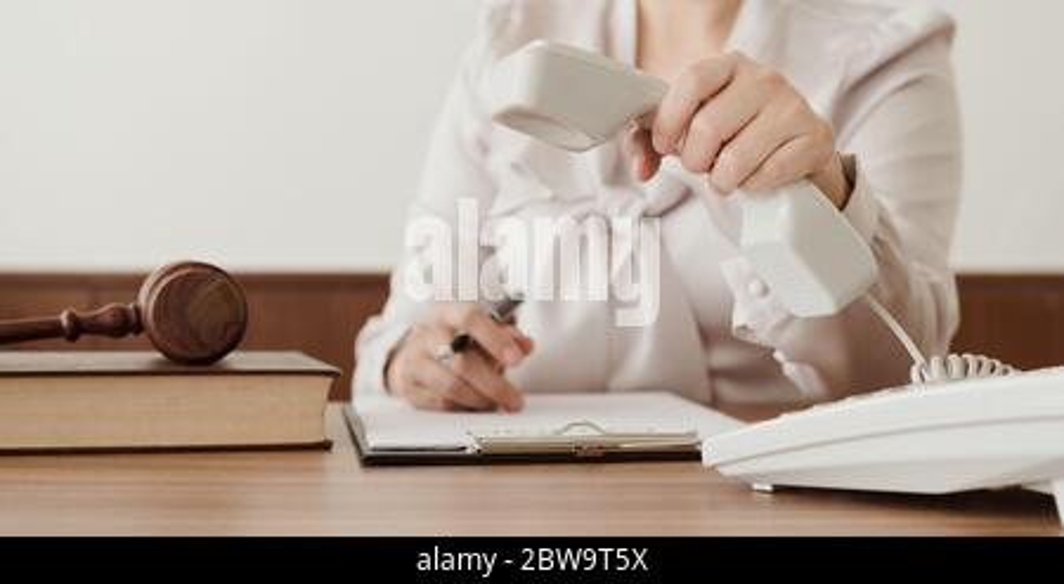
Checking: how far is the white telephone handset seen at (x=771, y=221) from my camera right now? 106.0 cm
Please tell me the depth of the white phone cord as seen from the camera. 103.2 cm
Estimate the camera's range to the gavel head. 119.1 cm
